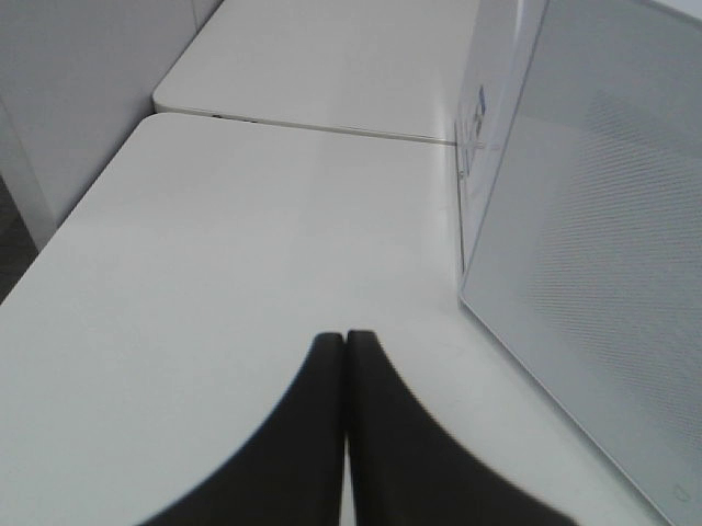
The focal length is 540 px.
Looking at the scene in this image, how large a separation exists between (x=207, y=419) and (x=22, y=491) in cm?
10.6

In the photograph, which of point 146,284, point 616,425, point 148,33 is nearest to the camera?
point 616,425

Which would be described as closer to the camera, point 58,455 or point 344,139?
point 58,455

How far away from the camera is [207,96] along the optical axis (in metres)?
0.642

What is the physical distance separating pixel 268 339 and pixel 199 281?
8.2 centimetres

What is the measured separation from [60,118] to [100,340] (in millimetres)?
213

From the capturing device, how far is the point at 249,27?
2.595ft

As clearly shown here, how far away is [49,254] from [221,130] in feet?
0.727

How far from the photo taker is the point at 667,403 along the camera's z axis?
277mm

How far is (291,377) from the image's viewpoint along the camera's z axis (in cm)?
36.6

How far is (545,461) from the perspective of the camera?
12.91 inches

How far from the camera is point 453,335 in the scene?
396 mm

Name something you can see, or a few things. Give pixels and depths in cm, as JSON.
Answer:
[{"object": "door", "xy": [592, 275], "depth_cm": 29.3}]

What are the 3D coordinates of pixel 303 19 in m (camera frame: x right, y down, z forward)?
(-0.069, -0.331, 0.819)

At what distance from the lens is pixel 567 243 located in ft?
0.988

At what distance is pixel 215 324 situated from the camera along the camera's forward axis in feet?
1.302

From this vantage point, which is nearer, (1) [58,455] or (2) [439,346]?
(1) [58,455]

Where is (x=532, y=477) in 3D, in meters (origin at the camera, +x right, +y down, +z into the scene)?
(0.108, 0.140, 0.321)
